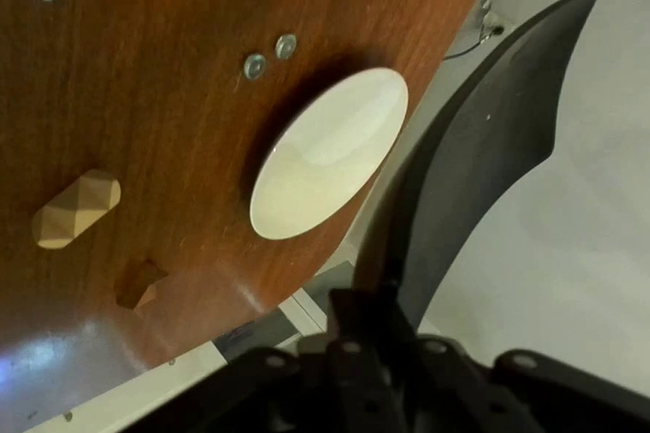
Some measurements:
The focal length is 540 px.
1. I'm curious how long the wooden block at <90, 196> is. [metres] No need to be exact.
Somewhere around 0.07 metres.
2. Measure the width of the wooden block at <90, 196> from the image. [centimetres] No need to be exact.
Around 3 centimetres across.
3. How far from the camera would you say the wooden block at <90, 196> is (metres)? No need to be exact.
About 0.40 metres.
